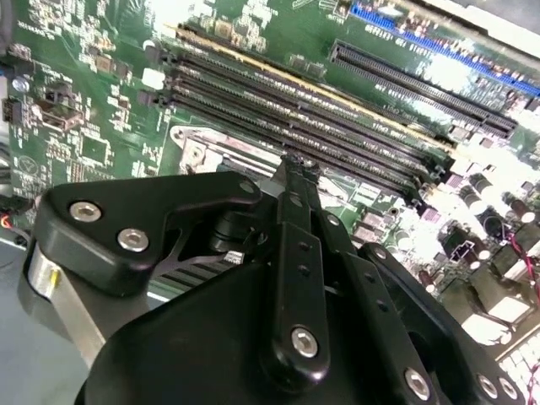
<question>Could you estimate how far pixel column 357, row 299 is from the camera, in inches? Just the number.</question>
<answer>3.3</answer>
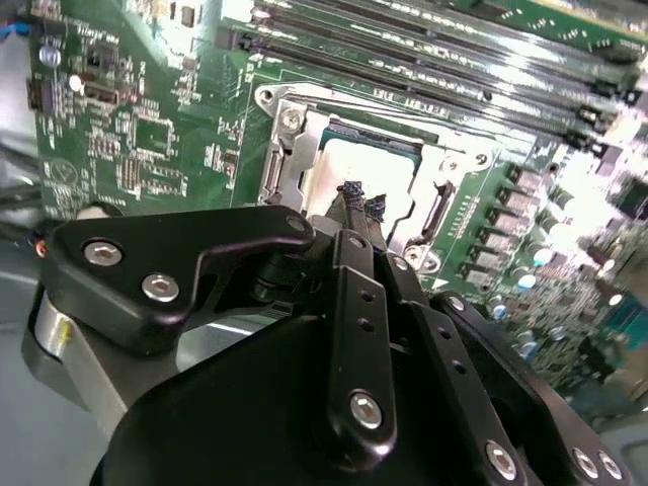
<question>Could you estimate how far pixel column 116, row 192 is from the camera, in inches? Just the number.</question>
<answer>7.4</answer>
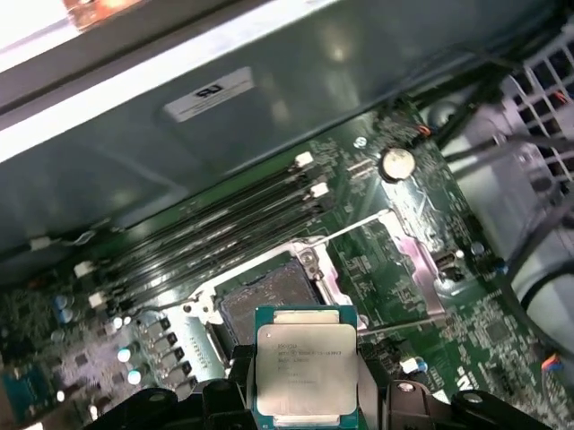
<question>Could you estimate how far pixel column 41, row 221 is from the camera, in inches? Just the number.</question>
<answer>6.2</answer>
